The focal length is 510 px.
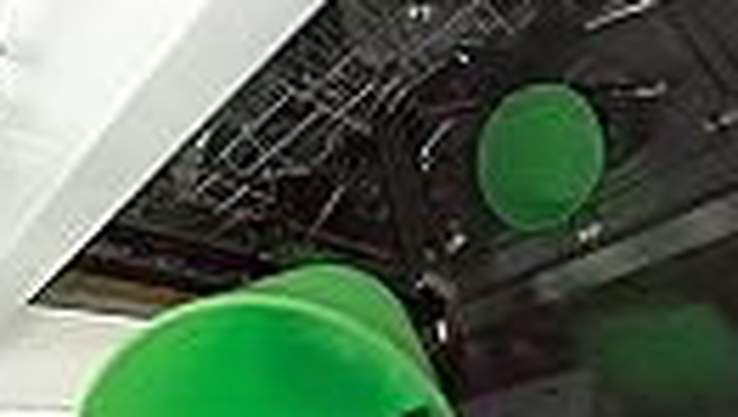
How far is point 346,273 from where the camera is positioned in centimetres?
14.5

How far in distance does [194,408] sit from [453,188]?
2.307 ft

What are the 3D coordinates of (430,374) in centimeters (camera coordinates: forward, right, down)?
(11.8, 1.4, 3.8)

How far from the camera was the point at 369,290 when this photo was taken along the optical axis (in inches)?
5.38

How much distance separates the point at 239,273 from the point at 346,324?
1.839 feet

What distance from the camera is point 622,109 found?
70.3 cm

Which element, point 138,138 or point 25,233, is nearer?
point 138,138

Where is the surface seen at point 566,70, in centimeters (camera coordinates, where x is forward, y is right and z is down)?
(78.5, 30.0, -21.1)

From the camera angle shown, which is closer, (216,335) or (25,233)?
(216,335)

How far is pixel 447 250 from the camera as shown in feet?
2.71

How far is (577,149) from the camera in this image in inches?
28.24

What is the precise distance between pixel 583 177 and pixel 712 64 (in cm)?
19.7

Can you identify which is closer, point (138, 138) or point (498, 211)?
point (138, 138)

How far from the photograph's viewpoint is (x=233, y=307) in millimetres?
121

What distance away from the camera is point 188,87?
20.4 centimetres

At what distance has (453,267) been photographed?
818 mm

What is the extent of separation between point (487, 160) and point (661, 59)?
0.26 meters

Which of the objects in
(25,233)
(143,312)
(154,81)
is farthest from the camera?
(143,312)

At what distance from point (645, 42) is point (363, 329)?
749 millimetres

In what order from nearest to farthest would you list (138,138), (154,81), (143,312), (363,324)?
(363,324), (154,81), (138,138), (143,312)

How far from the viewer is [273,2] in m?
0.18

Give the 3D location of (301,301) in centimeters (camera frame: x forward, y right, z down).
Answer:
(10.5, -1.4, 1.9)

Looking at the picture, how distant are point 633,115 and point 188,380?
0.71 meters
